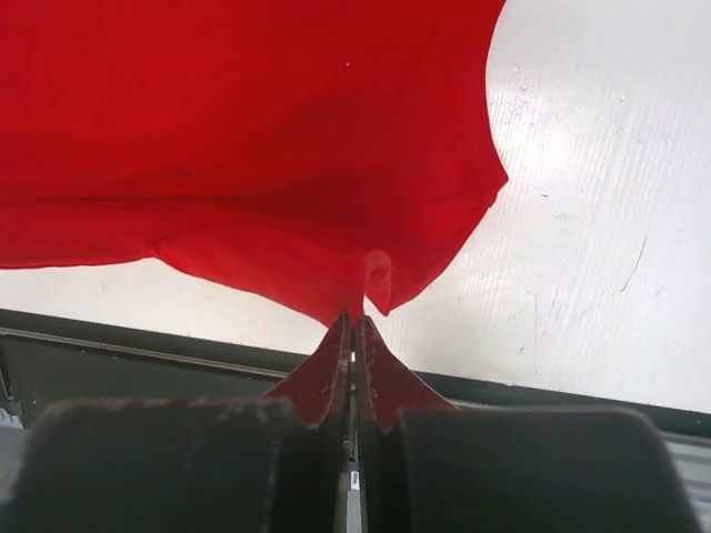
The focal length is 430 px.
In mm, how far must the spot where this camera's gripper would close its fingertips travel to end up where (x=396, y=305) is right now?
250

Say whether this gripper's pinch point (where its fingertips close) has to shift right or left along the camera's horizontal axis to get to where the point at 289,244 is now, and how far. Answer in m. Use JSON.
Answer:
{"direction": "left", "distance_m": 0.057}

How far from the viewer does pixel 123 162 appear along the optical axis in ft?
1.245

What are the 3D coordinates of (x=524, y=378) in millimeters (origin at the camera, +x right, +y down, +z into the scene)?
(161, 101, 412)

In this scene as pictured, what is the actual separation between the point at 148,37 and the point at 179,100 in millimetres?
51

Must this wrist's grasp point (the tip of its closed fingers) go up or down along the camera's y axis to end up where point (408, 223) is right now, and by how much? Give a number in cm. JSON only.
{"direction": "up", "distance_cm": 5.8}

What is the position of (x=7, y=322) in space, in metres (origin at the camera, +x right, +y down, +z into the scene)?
(-0.391, 0.056, 0.480)

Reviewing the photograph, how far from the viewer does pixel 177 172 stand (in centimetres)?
37.6

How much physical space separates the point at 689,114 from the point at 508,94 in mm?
130

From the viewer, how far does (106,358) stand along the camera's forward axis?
47.3 centimetres

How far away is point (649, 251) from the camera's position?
0.353m

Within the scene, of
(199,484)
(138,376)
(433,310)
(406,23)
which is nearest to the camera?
(199,484)

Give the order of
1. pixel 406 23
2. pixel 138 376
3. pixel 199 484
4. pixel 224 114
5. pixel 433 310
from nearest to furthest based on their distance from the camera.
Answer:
1. pixel 199 484
2. pixel 406 23
3. pixel 224 114
4. pixel 433 310
5. pixel 138 376

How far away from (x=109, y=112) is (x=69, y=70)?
45mm

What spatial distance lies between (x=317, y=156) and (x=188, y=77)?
122mm

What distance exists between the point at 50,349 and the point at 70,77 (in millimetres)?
294

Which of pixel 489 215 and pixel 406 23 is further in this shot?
pixel 489 215

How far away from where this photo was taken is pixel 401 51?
317 millimetres

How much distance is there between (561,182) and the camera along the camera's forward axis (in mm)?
343

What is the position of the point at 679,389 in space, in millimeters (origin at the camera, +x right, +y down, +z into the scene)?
(296, 107, 393)

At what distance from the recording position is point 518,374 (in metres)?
0.411

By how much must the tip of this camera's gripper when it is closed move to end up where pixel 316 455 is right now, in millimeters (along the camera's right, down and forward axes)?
(-3, 3, -102)

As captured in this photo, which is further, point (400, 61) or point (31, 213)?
point (31, 213)

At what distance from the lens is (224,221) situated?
38.6 centimetres

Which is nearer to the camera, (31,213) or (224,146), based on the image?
(224,146)

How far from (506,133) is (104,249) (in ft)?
1.235

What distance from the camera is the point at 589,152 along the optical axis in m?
0.332
